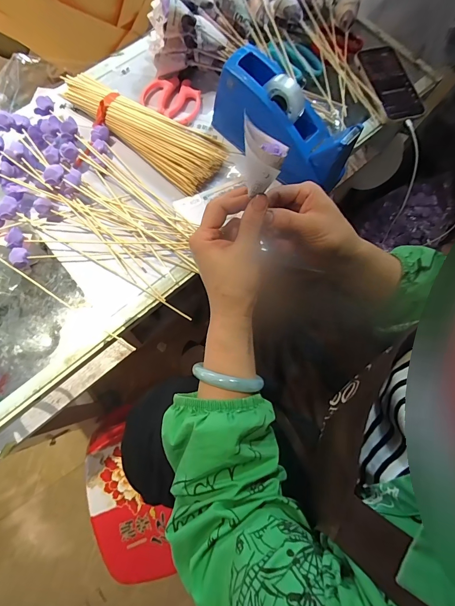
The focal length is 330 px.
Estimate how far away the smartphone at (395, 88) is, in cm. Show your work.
Edges: (373, 48), (409, 119)
Physical size across the view ~ 13.5 cm
Size in the image = sqrt((409 - 373)**2 + (119 - 48)**2) = 80 px
Depth = focal length * physical size / size in the image = 330 * 13.5 / 80 = 55.7 cm
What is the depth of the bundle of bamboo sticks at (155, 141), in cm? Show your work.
Edges: (69, 75), (205, 184)
Physical size across the view ~ 26.5 cm
Size in the image = sqrt((205 - 69)**2 + (184 - 75)**2) = 174 px
Depth = focal length * physical size / size in the image = 330 * 26.5 / 174 = 50.3 cm
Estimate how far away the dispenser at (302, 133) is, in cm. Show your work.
Edges: (218, 80), (344, 172)
Physical size across the view ~ 22.4 cm
Size in the image = sqrt((344 - 218)**2 + (172 - 80)**2) = 156 px
Depth = focal length * physical size / size in the image = 330 * 22.4 / 156 = 47.4 cm
